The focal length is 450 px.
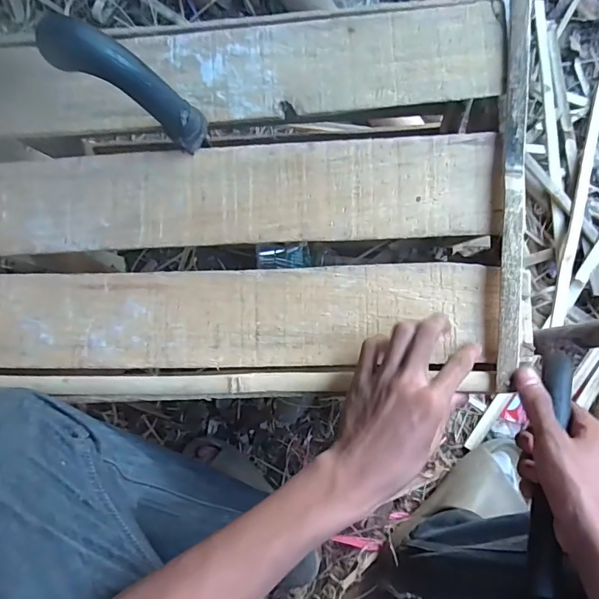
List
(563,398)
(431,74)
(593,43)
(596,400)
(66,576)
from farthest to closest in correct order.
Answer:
(593,43) → (596,400) → (431,74) → (563,398) → (66,576)

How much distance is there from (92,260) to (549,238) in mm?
747

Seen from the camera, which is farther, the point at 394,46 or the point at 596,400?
the point at 596,400

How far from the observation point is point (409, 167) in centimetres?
41.6

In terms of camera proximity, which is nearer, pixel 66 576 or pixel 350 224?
pixel 66 576

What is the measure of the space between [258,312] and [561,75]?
29.24 inches

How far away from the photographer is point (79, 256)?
28.66 inches

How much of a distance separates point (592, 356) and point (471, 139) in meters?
0.445

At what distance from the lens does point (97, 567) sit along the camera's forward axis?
0.339 metres

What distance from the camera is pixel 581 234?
2.314 feet

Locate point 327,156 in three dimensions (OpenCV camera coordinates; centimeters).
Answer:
(2.8, -13.3, 42.8)

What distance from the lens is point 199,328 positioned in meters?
0.435

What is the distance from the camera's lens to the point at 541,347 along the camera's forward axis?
1.318 feet

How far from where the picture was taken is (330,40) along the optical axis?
439mm

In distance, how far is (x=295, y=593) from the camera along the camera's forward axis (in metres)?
0.658

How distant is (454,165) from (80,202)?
35.9cm

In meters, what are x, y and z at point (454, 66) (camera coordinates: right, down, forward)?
(0.144, -0.214, 0.417)

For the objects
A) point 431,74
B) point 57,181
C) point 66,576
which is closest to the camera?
point 66,576

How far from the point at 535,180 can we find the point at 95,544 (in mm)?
782

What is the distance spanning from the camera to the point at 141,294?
448mm

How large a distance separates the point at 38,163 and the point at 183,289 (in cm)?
19.3

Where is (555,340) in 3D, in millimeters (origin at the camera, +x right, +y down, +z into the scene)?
(236, 38, 396)

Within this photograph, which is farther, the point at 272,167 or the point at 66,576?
the point at 272,167
